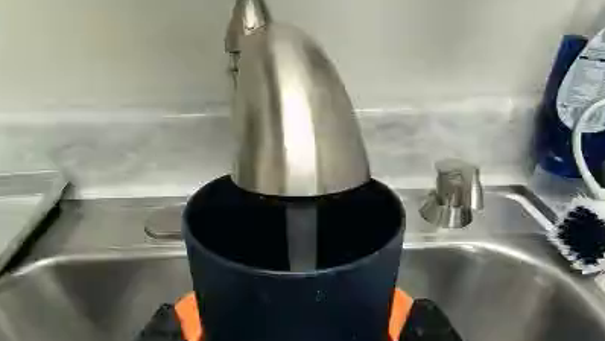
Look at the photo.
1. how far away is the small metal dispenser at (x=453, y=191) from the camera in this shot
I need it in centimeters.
36.0 cm
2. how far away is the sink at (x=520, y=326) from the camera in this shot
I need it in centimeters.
35.0 cm
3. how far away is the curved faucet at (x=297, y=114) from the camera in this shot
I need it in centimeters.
12.5 cm
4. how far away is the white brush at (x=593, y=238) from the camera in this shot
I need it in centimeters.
30.5 cm
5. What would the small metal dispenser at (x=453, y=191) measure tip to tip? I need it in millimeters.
68 mm
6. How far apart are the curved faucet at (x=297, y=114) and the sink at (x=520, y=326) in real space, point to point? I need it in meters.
0.343 m
